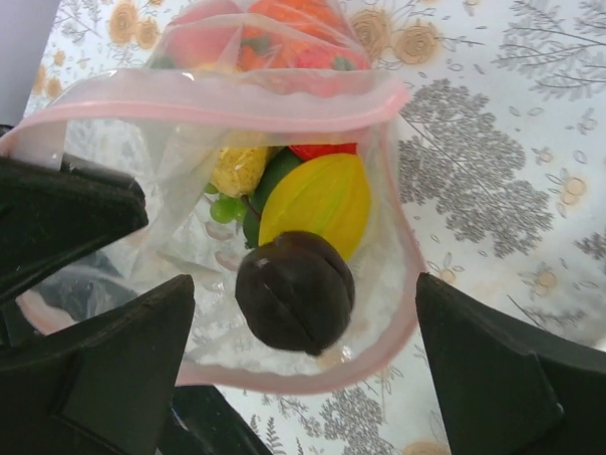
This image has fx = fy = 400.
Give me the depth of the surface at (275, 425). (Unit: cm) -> 35.3 cm.
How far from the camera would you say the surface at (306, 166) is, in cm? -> 23.5 cm.
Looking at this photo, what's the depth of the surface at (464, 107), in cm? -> 26.5 cm.
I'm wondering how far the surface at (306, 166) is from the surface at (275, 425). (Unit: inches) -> 9.7 in.
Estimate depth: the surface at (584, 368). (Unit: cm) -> 6.2 cm.
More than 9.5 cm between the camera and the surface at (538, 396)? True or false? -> False.
